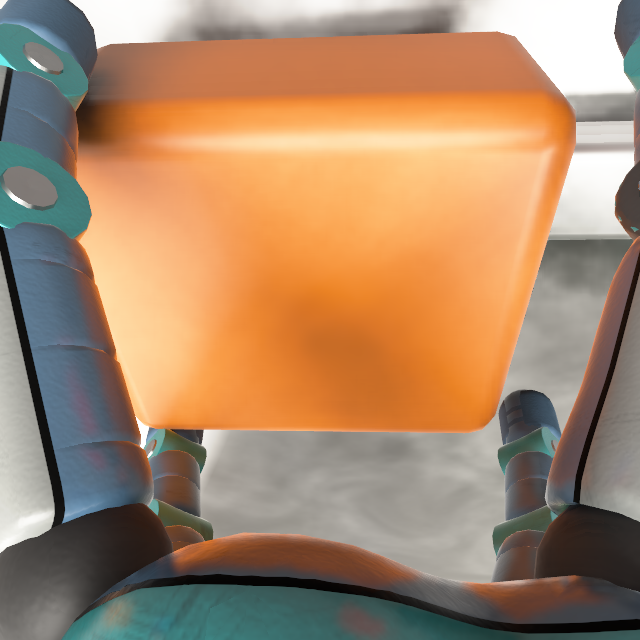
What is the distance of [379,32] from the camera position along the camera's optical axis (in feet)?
0.452

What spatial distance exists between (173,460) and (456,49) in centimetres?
11.4

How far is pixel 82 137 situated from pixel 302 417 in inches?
3.21

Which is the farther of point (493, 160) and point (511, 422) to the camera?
point (511, 422)

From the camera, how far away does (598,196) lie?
0.145 metres

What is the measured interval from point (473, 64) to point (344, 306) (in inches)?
2.02

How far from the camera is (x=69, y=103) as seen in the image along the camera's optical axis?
7.6cm

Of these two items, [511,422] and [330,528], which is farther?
[330,528]

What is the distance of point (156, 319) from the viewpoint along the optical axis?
115 millimetres

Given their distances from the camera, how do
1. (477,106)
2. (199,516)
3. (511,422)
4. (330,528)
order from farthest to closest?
(330,528)
(511,422)
(199,516)
(477,106)

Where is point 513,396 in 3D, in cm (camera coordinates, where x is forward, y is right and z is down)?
(15.3, 5.6, 2.2)

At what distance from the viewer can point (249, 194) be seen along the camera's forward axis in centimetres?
9.3

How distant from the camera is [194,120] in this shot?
8.8cm

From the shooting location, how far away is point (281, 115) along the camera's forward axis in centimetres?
8.7

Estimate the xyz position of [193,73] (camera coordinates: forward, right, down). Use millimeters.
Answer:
(99, -24, -46)

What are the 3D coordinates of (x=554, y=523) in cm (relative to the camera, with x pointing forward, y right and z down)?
(4.9, 2.2, 1.9)

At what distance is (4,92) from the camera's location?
0.068 metres

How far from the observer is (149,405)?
136 millimetres

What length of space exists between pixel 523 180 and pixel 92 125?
7.3cm

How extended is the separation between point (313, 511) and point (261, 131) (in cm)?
26.8

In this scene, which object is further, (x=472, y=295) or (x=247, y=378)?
(x=247, y=378)

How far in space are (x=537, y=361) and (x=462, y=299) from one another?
12.8cm

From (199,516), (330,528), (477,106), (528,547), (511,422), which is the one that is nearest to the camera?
(477,106)
